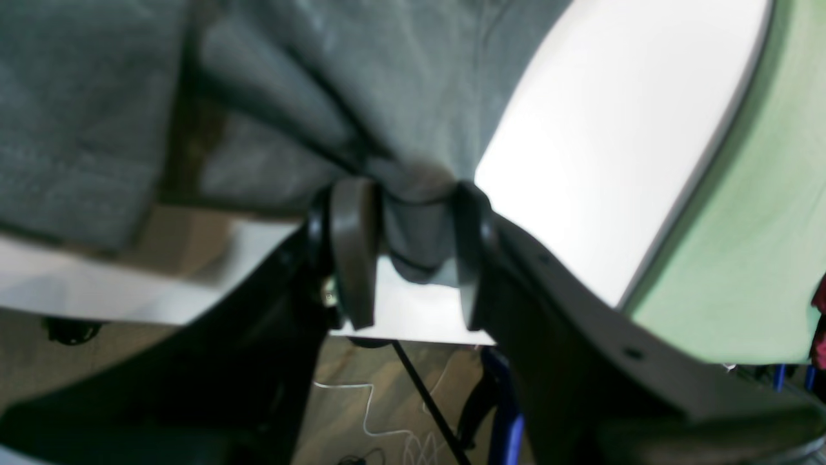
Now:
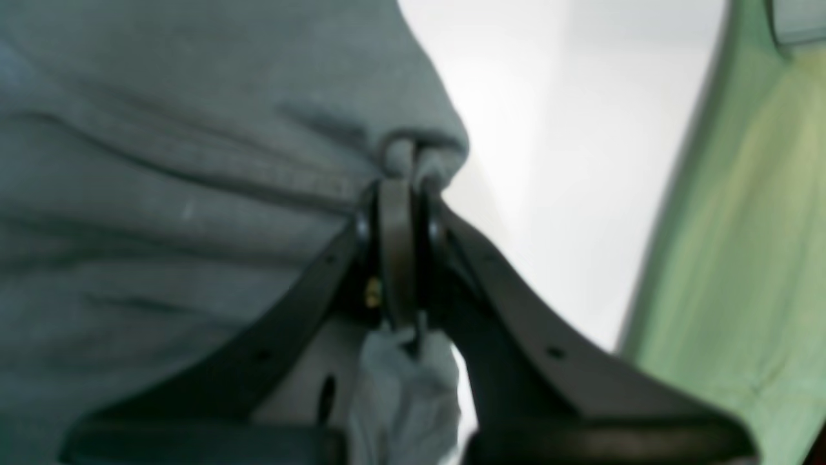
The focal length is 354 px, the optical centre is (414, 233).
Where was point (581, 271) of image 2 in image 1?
out of view
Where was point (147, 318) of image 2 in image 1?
out of view
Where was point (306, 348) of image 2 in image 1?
on the gripper
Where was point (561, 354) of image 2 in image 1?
on the gripper
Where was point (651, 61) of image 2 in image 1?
out of view
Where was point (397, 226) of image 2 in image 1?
moved
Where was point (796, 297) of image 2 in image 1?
out of view
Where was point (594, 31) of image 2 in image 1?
out of view
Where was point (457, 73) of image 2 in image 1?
out of view
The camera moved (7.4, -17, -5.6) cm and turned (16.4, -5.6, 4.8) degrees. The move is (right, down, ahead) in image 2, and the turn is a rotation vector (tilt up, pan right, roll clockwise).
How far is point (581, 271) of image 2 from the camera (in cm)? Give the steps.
Match in image 1: out of view, so can't triangulate
Estimated depth ≈ 20.7 cm
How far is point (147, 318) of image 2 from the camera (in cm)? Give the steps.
Match in image 1: out of view, so can't triangulate
Estimated depth ≈ 13.0 cm
